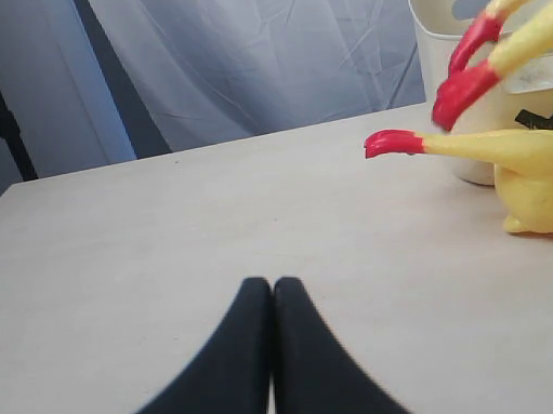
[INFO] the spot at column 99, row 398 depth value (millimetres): 383
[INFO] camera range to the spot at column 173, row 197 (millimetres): 614
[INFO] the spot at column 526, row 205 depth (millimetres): 405
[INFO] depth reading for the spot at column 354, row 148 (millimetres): 618
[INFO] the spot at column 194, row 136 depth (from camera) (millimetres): 1020
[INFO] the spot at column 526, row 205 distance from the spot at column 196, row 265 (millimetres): 278
